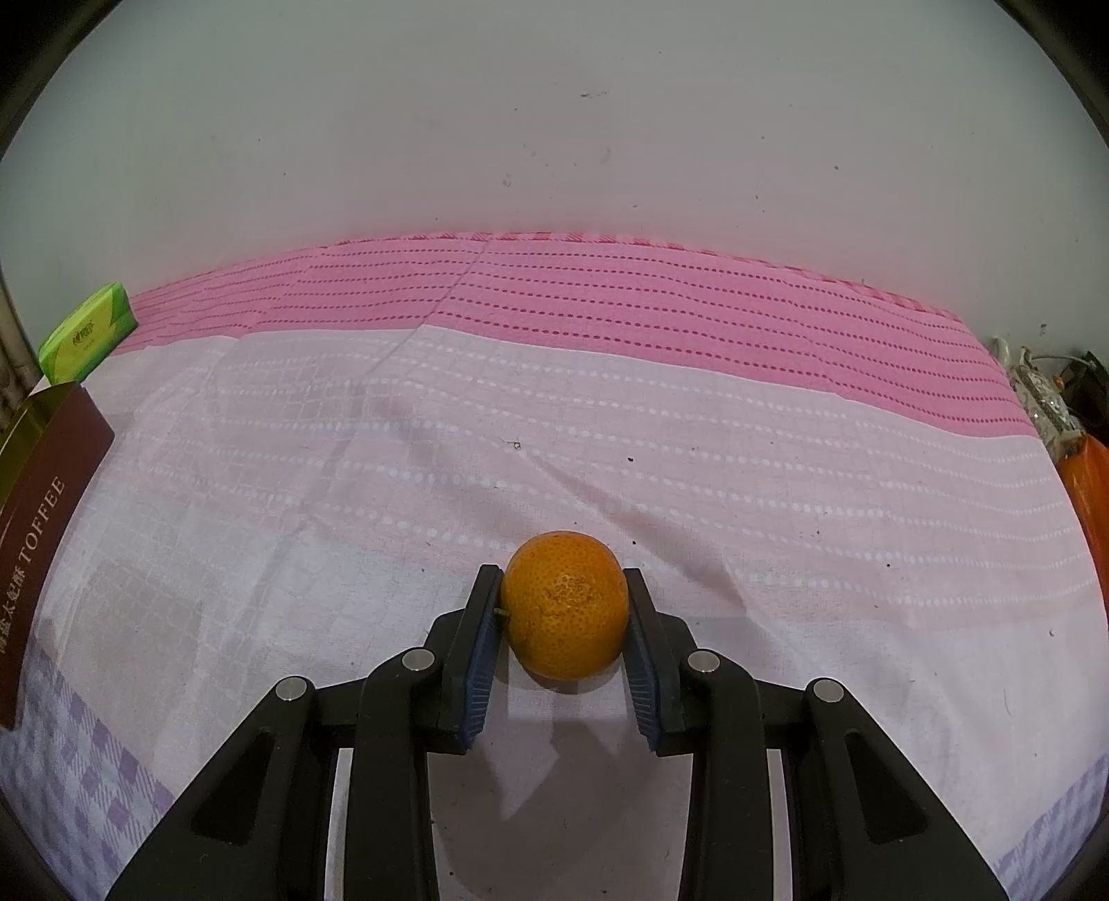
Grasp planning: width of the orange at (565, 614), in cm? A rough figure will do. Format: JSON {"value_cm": 3}
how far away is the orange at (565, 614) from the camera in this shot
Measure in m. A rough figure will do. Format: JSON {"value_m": 0.09}
